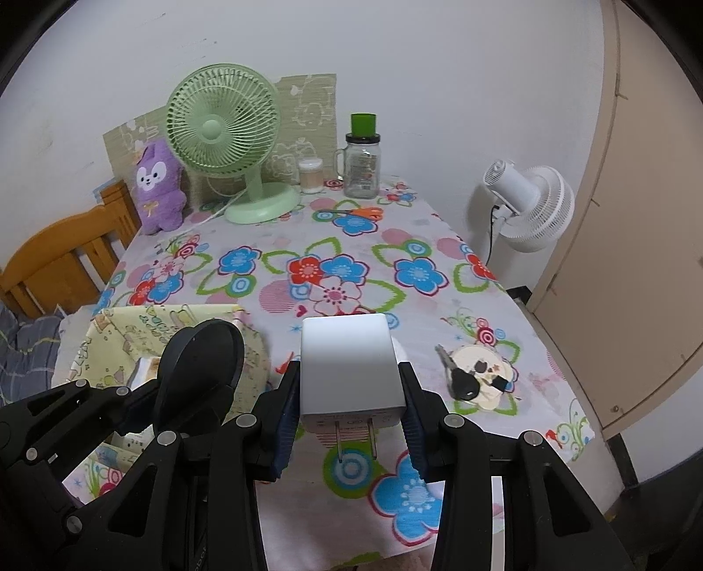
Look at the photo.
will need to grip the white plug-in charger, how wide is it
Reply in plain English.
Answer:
The width across the white plug-in charger works out to 38 mm.
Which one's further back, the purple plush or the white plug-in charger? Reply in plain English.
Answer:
As for the purple plush and the white plug-in charger, the farther away is the purple plush.
